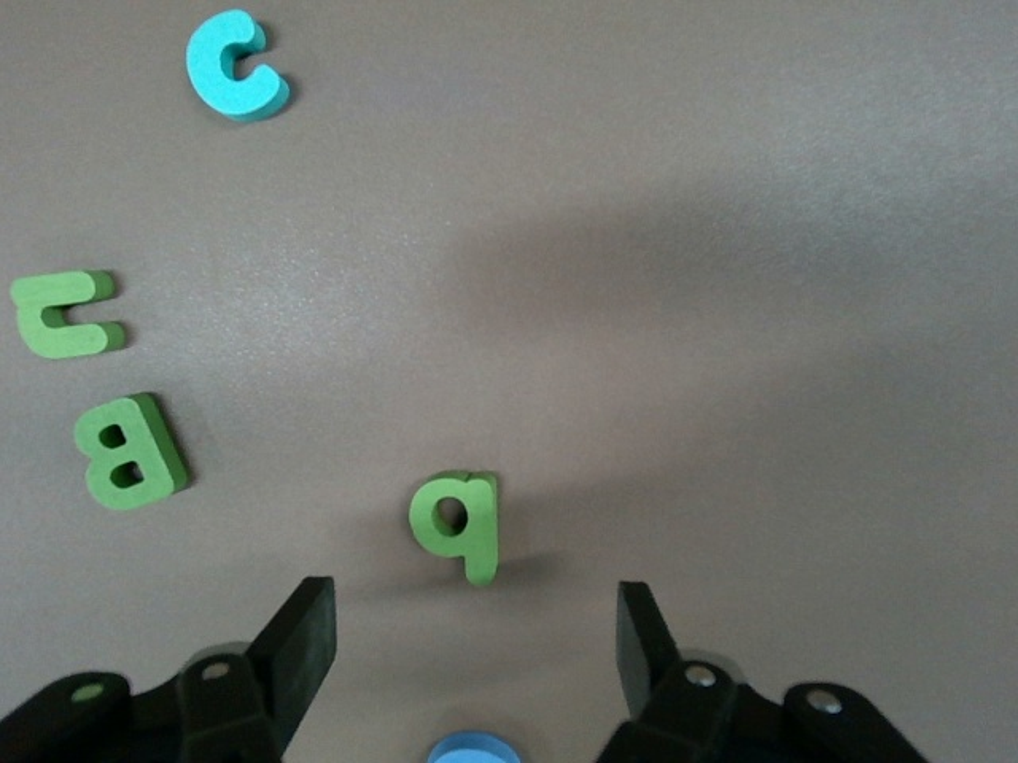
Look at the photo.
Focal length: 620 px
**To pick up the small green letter at (135,469), how wide is it across, in cm?**
2.4 cm

